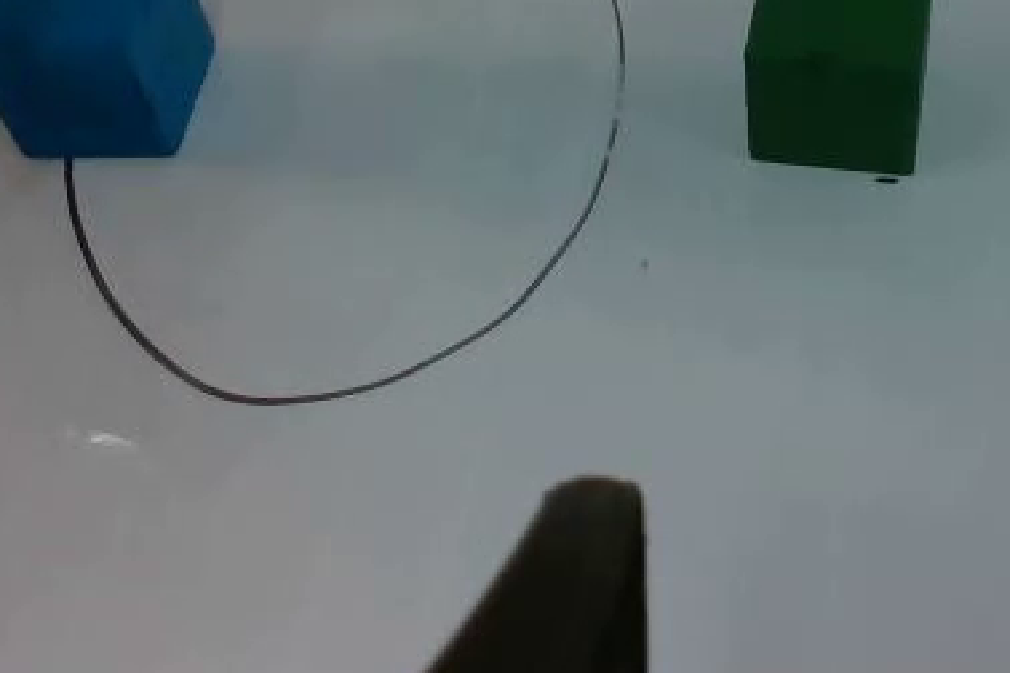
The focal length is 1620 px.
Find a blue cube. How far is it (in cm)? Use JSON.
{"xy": [89, 46], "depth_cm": 47.3}
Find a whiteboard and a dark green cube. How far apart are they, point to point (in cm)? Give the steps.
Whiteboard: pixel (867, 388), depth ≈ 43.7 cm
Dark green cube: pixel (837, 41), depth ≈ 45.4 cm
Gap in the image plane ≈ 9.5 cm
Depth gap = 45.4 - 43.7 = 1.7 cm
Total distance = √(gap in the image plane² + depth gap²) = √(9.5² + 1.7²) = 9.7 cm
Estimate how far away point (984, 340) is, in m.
0.44
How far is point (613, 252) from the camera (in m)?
0.47
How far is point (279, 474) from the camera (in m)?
0.43
